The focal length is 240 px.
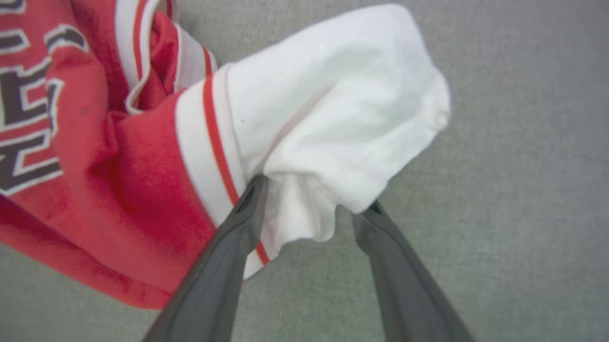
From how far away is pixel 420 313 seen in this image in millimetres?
56

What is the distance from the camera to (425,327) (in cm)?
5.5

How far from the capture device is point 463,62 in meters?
0.11

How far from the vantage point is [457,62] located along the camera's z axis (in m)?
0.11

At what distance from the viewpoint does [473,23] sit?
0.405 ft
